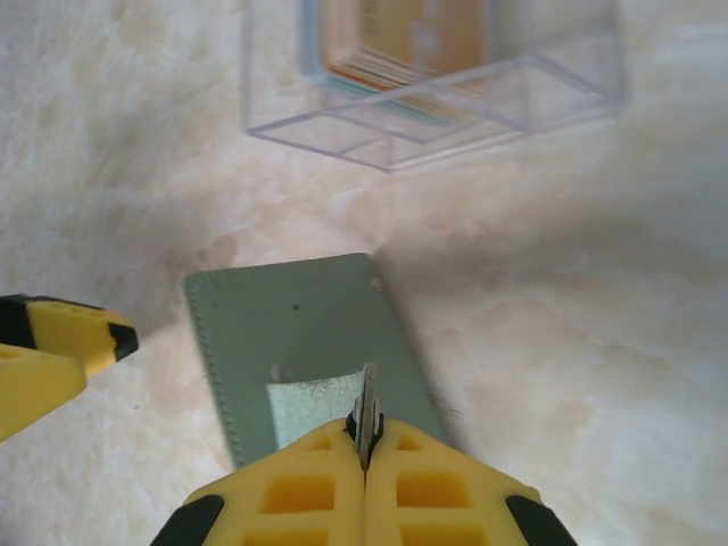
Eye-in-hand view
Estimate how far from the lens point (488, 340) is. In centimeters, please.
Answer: approx. 17.0 cm
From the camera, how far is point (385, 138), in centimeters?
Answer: approx. 20.6 cm
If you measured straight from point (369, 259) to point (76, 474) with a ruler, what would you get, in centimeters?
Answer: approx. 31.9 cm
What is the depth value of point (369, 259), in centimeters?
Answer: approx. 19.9 cm
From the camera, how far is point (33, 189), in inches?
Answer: approx. 18.0 in
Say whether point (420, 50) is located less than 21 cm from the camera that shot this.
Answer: yes
